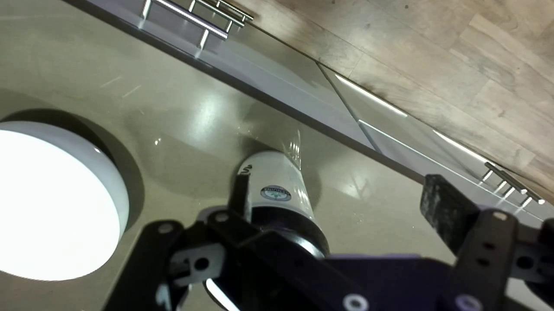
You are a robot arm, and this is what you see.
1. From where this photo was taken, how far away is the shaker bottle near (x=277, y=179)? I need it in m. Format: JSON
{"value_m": 0.273}
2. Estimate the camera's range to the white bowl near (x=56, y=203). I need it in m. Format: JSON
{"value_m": 0.281}
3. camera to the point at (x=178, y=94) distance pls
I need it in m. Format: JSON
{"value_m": 0.309}
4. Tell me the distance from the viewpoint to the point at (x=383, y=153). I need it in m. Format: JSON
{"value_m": 0.403}
